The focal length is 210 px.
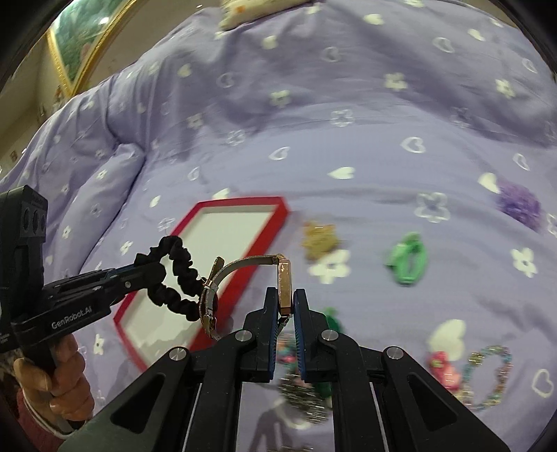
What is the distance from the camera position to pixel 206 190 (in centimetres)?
44.1

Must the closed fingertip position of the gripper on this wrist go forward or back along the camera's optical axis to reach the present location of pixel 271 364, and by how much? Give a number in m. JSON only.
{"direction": "back", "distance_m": 0.066}

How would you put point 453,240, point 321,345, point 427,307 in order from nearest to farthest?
1. point 321,345
2. point 427,307
3. point 453,240

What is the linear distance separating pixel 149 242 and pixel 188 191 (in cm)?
15.2

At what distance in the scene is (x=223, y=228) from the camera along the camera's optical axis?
1.142 feet

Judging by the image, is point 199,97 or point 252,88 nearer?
point 252,88

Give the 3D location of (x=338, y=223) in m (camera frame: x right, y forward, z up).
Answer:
(0.067, 0.254, 0.018)

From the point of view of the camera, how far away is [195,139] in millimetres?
489

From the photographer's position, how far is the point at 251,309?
223mm

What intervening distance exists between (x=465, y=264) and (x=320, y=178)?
233 millimetres

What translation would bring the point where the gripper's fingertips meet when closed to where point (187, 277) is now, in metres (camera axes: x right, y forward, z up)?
(-0.089, 0.051, 0.000)

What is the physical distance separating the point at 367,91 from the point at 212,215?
39.2 centimetres

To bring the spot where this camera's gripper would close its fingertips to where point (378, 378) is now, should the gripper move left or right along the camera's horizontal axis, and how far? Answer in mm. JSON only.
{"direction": "right", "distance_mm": 32}

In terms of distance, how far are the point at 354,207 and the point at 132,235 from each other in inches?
20.24

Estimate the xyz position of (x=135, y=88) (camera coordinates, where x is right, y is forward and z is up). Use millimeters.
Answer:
(-479, 442, 490)

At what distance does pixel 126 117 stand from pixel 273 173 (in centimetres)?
67.8

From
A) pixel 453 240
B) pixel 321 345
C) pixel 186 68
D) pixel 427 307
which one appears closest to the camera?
pixel 321 345

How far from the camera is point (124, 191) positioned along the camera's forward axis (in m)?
0.604

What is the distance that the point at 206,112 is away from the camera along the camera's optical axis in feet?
1.467

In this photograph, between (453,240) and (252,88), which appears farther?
(252,88)

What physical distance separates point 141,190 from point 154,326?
52.1cm

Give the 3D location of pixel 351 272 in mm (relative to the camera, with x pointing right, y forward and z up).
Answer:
(70, 210, -35)

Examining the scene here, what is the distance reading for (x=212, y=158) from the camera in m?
0.466

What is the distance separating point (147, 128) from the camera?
54.9 cm

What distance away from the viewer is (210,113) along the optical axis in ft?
1.468

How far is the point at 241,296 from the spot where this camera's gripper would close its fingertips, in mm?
123

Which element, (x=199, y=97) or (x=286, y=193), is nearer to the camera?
(x=286, y=193)
